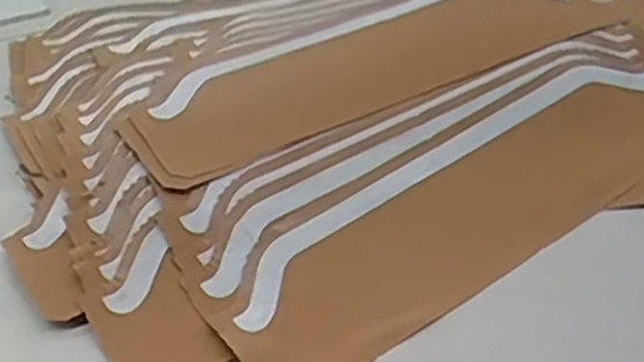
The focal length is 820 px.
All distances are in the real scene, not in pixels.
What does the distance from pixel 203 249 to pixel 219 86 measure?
139mm

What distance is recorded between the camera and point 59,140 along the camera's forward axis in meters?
0.534

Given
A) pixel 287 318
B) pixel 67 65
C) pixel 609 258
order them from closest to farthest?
pixel 287 318
pixel 609 258
pixel 67 65

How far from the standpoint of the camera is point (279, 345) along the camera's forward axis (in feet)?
1.502

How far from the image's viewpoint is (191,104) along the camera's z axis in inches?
22.01

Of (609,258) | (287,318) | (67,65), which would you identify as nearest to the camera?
(287,318)

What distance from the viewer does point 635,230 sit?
1.760 feet

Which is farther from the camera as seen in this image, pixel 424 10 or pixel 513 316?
pixel 424 10

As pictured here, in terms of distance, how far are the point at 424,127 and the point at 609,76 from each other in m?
0.159

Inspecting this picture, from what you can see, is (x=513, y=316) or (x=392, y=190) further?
(x=392, y=190)

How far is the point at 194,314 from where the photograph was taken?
1.517 feet

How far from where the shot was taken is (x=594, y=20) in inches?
27.19

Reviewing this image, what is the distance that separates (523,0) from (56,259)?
1.448 feet

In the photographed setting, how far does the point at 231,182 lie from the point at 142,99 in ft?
0.341

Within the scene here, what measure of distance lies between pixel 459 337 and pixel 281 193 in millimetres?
142

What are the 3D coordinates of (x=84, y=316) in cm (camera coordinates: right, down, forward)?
(-13.6, 7.7, 45.8)

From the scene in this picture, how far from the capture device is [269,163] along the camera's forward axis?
53.1 cm

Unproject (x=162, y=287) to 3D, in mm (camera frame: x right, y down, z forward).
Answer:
(-93, 62, 470)

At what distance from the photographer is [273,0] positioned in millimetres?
709

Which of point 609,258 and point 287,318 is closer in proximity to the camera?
point 287,318

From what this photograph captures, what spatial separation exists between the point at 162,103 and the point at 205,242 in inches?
4.70

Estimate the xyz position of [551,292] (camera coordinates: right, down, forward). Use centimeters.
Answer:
(13.9, 6.8, 50.4)

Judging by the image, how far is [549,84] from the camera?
624 millimetres
